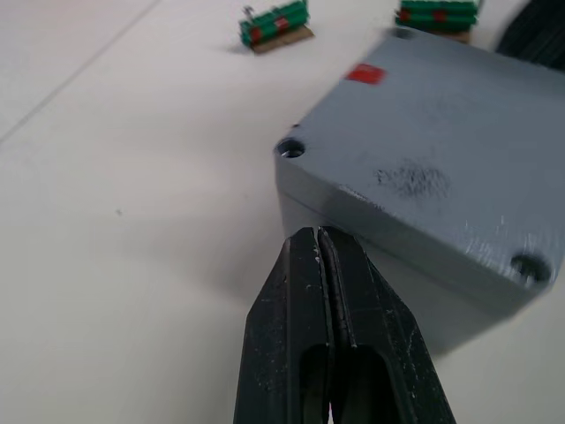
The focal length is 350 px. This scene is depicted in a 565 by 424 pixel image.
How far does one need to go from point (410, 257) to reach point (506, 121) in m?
0.046

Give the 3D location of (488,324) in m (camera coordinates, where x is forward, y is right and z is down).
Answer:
(0.080, 0.048, 0.027)

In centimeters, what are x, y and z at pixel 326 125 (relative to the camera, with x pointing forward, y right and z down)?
(9.1, 1.2, -2.2)

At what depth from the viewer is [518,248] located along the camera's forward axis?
69mm

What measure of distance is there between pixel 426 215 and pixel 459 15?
184 millimetres

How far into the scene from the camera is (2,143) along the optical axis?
196mm

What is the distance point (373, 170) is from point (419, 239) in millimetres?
19

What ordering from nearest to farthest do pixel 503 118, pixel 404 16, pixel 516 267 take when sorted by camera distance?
pixel 516 267
pixel 503 118
pixel 404 16

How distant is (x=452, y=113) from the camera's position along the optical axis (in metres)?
0.092

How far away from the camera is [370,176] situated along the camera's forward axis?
80 mm

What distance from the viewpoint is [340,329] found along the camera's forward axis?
2.42 inches

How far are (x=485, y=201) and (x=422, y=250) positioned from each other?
0.018 metres

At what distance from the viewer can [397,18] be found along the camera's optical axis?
0.204 metres

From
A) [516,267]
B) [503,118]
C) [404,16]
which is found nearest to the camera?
[516,267]

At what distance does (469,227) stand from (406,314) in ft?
0.074

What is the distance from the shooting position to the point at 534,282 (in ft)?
0.213

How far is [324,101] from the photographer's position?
0.317ft

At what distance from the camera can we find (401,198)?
0.250ft

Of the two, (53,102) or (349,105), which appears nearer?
(349,105)

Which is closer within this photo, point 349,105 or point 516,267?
point 516,267

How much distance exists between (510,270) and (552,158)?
0.035 m

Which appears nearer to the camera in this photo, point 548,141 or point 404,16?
point 548,141

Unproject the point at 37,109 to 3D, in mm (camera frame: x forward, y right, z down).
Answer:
(210, -150, -61)
